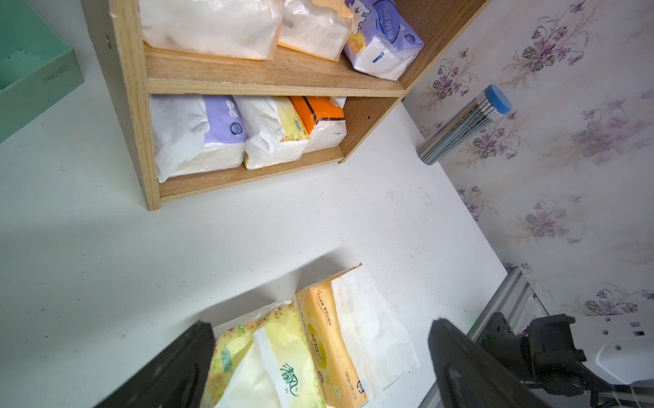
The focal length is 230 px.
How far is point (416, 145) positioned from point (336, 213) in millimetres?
394

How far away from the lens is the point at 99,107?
0.283m

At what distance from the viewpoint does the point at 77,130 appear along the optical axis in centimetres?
26.1

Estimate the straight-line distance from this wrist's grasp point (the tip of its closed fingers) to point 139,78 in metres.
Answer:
0.165

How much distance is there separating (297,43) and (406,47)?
12.7 cm

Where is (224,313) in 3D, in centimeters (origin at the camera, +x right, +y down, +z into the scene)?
(-11.0, 11.8, 25.6)

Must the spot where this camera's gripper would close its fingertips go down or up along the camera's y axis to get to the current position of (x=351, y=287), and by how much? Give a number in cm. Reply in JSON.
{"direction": "down", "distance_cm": 5.0}

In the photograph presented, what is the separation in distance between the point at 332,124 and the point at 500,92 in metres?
0.424

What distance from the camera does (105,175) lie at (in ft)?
0.840

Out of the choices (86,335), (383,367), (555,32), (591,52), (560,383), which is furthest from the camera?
(555,32)

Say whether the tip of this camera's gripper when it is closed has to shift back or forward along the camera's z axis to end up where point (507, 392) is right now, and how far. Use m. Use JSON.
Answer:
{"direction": "back", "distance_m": 0.036}

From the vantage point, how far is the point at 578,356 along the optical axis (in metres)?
0.317

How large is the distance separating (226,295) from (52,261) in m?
0.155

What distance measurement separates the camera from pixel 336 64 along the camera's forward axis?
26.1cm

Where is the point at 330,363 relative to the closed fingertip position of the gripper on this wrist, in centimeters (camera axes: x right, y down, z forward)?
(0.8, 11.5, 15.3)

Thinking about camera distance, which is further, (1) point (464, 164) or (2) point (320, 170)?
(1) point (464, 164)

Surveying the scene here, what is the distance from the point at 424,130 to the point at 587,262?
0.519 meters

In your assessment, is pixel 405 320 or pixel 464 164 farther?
pixel 464 164

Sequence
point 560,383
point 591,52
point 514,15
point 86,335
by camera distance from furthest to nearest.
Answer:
point 514,15 > point 591,52 > point 560,383 > point 86,335

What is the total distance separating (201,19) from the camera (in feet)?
0.472

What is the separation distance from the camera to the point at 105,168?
0.849 feet

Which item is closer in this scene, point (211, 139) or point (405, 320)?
point (211, 139)

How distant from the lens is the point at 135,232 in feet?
0.814

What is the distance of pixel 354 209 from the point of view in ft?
1.396

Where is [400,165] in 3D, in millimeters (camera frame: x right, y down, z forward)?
(193, -83, 570)

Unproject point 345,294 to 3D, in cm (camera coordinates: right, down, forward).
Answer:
(2.7, 10.6, 27.8)

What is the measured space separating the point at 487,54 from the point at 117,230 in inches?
33.77
